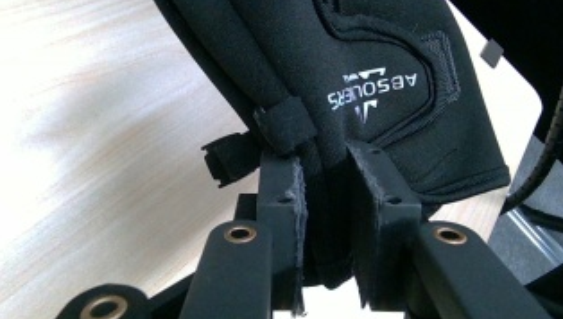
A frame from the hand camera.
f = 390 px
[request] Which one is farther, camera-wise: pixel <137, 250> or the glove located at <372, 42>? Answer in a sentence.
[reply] For pixel <137, 250> versus the glove located at <372, 42>, the deeper object is pixel <137, 250>.
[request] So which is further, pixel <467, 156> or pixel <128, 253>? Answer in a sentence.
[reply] Of pixel <467, 156> and pixel <128, 253>, the one with the larger depth is pixel <128, 253>.
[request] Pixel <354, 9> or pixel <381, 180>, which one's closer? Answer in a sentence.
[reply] Comparing pixel <381, 180> with pixel <354, 9>, the nearer to the camera is pixel <381, 180>.
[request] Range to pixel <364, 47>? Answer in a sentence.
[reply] From where the picture was taken, pixel <364, 47> is about 12.2cm away.
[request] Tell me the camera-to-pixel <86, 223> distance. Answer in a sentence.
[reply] Along the camera's viewing axis, pixel <86, 223> is 18.9cm out.
